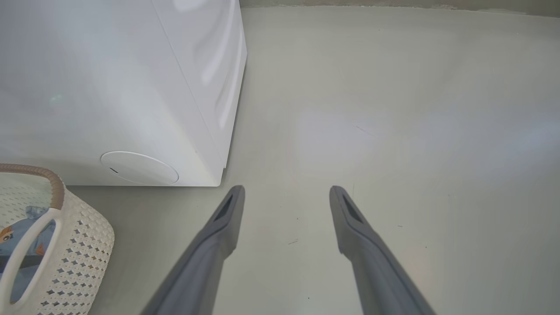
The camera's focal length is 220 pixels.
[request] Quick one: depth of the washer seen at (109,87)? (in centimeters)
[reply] Close to 19.6 centimetres.
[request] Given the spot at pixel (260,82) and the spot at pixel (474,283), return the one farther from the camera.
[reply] The spot at pixel (260,82).
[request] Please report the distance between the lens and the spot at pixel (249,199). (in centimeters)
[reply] Roughly 38.3 centimetres from the viewpoint.
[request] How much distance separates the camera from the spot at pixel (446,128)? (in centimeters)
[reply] That's 44.9 centimetres.
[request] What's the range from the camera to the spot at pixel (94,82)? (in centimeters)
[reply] About 19.0 centimetres.
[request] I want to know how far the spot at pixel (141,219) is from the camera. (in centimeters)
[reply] Estimated at 37.2 centimetres.
